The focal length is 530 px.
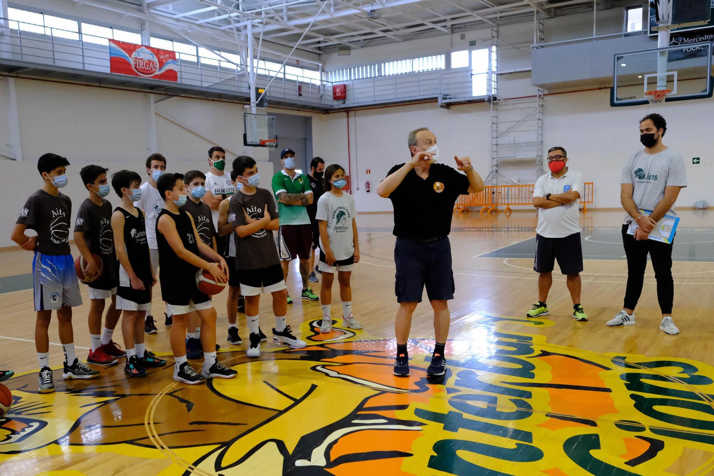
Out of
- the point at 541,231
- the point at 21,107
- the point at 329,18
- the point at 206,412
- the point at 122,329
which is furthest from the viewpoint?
the point at 329,18

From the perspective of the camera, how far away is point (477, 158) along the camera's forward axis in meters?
23.1

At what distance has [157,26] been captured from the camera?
1889 centimetres

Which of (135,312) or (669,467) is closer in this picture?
(669,467)

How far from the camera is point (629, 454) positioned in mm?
2674

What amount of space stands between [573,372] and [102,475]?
3114 mm

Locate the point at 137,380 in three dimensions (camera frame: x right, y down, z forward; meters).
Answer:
(-1.70, 1.10, 4.07)

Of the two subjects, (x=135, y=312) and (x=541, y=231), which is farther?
(x=541, y=231)

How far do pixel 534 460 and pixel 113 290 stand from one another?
3.58 metres

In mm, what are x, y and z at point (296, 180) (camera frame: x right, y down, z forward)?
(-720, -690, 6262)

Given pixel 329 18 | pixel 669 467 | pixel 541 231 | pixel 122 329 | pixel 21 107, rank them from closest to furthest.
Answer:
1. pixel 669 467
2. pixel 122 329
3. pixel 541 231
4. pixel 21 107
5. pixel 329 18

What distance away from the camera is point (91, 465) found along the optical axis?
279 centimetres

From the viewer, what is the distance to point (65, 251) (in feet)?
13.3

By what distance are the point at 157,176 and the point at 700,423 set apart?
4.69 meters

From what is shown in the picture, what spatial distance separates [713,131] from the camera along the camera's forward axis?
1842 cm

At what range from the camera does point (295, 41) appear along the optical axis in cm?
2462

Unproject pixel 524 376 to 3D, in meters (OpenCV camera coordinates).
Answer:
(1.21, 1.00, 3.80)

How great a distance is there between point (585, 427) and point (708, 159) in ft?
64.5

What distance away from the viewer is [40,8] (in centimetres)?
1580

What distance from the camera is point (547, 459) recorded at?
104 inches

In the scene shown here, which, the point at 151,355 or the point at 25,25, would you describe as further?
the point at 25,25

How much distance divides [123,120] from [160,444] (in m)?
17.0

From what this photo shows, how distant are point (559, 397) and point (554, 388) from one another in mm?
154
